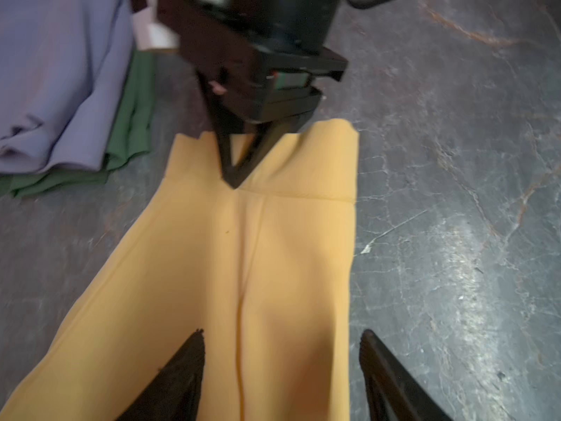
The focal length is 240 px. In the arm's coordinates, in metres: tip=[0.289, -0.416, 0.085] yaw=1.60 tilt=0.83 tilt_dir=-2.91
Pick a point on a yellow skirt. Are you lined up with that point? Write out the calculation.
Yellow skirt: pixel (227, 262)
Going straight down, the gripper lands at: (303, 326)
Gap right in the picture ≈ -0.056 m
Gap up in the picture ≈ 0.040 m
Picture right, in the arm's axes = (cos(yaw), sin(yaw)) = (cos(1.60), sin(1.60)) = (-0.029, 1.000)
Picture up, in the arm's axes = (-sin(yaw), cos(yaw)) = (-1.000, -0.029)
Move = gap right × picture right + gap up × picture up = -0.056 × (-0.029, 1.000) + 0.040 × (-1.000, -0.029) = (-0.038, -0.057) m
Target = tip + move = (0.289, -0.416) + (-0.038, -0.057) = (0.251, -0.473) m
Distance to move = √((-0.038)² + (-0.057)²) = 0.069 m
Lined up (within 0.02 m)? 0.069 ≥ 0.02, so no
